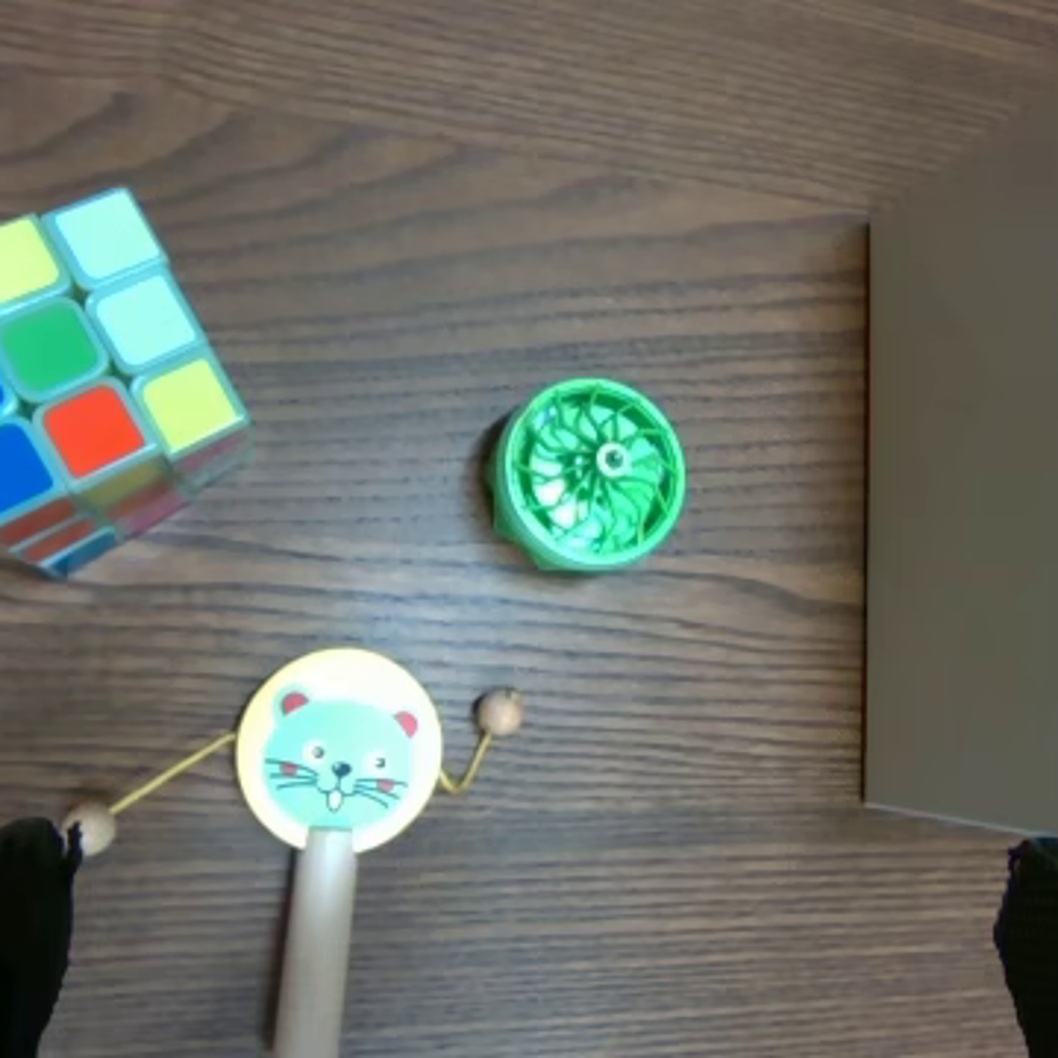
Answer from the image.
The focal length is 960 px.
**Question:** If something were placed exactly halfway between the green disc and the colour cube located at (57, 377), would it appear to the left of the green disc?
A) no B) yes
**Answer:** B

**Question:** Which way should the gripper drift, left or right, to steer clear of the colour cube located at (57, 377)?
A) right B) left
**Answer:** A

